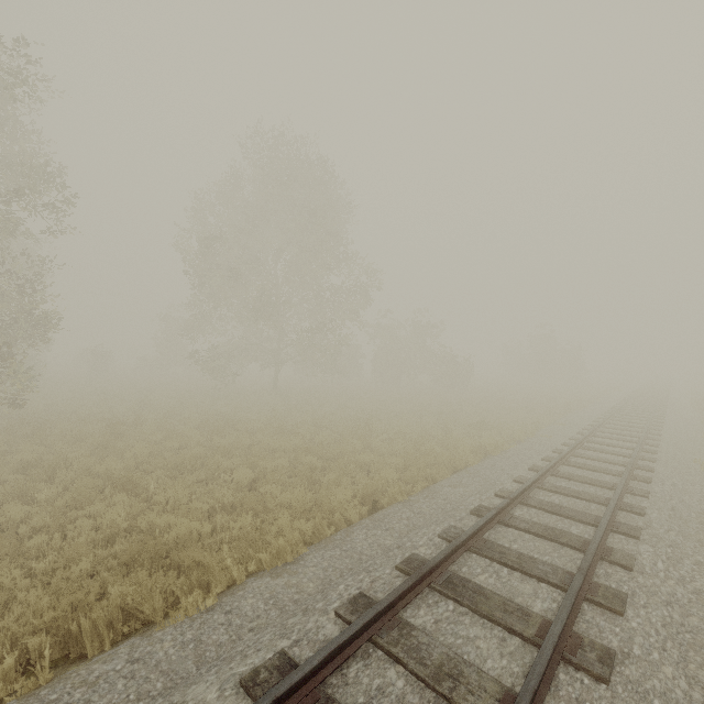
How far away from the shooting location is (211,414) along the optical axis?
15.9 meters

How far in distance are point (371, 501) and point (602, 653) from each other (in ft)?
17.0

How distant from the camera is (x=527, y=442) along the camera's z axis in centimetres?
1308

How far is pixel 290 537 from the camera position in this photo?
5.84m

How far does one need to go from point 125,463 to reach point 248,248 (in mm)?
15412

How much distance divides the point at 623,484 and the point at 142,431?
1445 centimetres

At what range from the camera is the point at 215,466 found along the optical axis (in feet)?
30.7

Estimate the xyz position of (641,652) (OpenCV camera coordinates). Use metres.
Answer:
(3.11, 3.23, 3.78)

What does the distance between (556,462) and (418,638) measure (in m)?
7.59

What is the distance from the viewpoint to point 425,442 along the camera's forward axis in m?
12.9

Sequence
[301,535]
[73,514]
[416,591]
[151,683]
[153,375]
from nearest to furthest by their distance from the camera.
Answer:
[151,683], [416,591], [301,535], [73,514], [153,375]

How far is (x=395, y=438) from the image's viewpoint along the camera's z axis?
45.3 feet

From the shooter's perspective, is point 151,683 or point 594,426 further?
point 594,426

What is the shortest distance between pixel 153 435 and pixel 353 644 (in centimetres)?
1116

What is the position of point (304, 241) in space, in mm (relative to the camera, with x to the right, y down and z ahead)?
(-3460, -7994, 25453)

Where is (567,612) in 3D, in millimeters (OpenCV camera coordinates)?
(2444, 2956, 4000)

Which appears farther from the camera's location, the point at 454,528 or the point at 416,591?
the point at 454,528

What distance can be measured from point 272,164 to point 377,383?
20.2 meters

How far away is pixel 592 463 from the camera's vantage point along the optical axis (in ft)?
33.8

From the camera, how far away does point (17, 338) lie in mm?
14656

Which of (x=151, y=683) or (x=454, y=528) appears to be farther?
(x=454, y=528)

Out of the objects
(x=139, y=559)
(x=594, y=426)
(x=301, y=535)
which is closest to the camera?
(x=139, y=559)

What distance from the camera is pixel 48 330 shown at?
49.3 ft
